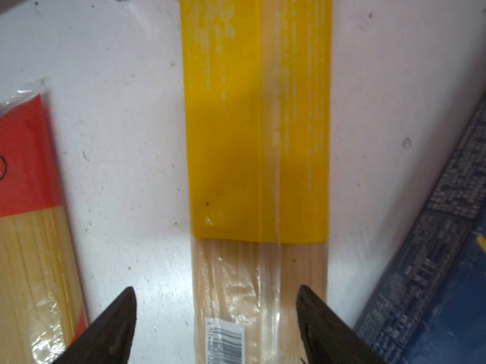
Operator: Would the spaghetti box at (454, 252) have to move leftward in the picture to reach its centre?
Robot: yes
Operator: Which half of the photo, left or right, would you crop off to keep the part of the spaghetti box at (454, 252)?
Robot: left
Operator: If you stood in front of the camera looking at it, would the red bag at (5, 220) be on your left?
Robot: no
